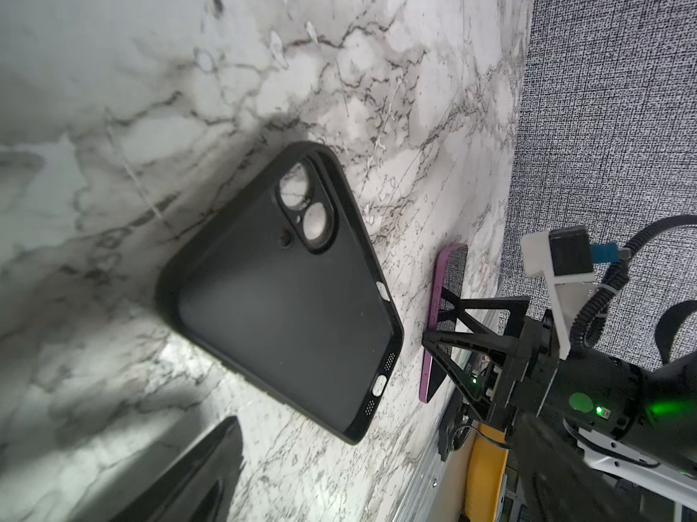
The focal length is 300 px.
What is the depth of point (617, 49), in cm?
47.1
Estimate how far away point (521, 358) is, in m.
0.210
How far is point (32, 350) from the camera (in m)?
0.061
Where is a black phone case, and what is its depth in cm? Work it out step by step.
Position in the image: (277, 301)
Edge pixels: (245, 377), (360, 215)
Size in pixels = sqrt((360 - 245)^2 + (377 - 215)^2) = 199 px
Real size: about 7.7 cm
Depth = focal length * real size / size in pixels = 300 * 7.7 / 199 = 11.6 cm
